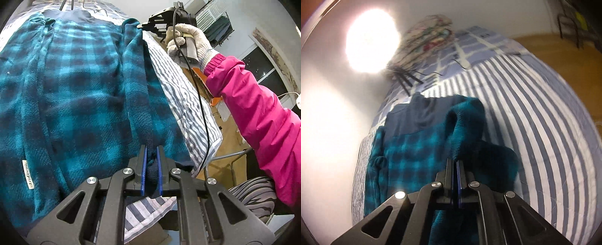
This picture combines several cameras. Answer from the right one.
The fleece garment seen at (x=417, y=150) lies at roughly 27.5 cm from the camera.
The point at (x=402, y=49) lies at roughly 76.3 cm from the camera.
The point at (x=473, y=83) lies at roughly 31.3 cm from the camera.
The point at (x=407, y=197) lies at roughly 6.1 cm from the camera.
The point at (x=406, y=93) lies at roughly 54.7 cm from the camera.
